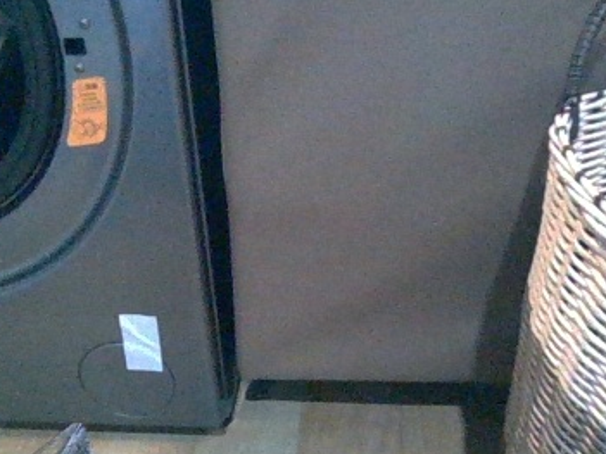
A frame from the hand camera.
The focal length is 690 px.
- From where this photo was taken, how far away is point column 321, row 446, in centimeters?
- Roughly 81.1 cm
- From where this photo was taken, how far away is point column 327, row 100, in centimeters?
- Roughly 61.6 cm
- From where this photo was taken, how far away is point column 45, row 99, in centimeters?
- Roughly 65.7 cm
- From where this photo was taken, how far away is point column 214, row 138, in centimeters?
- Roughly 68.9 cm
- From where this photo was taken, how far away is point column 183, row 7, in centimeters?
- Roughly 60.7 cm
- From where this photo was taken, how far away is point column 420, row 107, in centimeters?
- Roughly 60.7 cm
